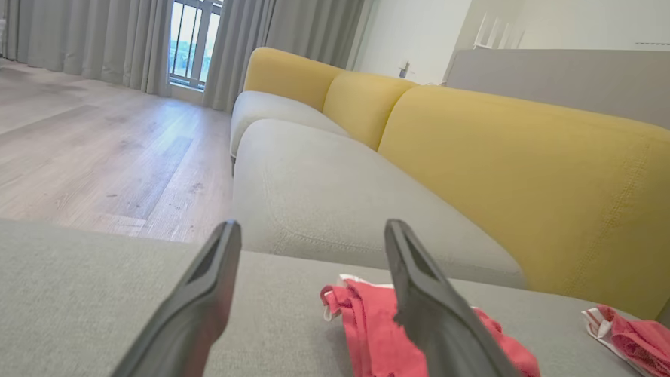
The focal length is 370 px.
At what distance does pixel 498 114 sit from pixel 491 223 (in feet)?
1.064

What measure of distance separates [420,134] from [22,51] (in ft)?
11.304

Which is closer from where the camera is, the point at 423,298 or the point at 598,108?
the point at 423,298

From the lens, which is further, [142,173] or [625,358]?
[142,173]

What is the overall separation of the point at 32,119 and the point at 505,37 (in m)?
2.386

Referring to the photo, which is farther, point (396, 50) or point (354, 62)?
point (354, 62)

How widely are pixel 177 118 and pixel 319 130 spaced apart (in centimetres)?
157.9

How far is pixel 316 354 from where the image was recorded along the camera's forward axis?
27.7 centimetres

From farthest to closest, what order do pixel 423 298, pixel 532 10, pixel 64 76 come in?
pixel 64 76, pixel 532 10, pixel 423 298

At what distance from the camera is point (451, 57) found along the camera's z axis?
1.923 meters

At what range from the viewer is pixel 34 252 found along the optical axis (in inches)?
11.94

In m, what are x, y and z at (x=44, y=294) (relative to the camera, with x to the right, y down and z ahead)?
(-0.217, 0.079, 0.254)

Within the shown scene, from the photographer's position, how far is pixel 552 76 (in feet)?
4.260

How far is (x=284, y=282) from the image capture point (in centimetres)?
37.2

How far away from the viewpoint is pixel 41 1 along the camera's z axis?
2.855 metres

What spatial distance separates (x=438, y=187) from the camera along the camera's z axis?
1224 millimetres

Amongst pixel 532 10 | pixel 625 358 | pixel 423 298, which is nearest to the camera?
pixel 423 298

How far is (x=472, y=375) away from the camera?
0.206ft

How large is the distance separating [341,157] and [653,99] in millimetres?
819

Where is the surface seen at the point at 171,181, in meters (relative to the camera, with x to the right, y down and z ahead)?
(-0.688, -0.030, 1.510)

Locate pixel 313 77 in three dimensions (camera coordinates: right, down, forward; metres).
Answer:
(-0.166, -0.824, 2.768)

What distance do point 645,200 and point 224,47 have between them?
340.2 cm

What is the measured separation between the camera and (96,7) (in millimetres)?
2999
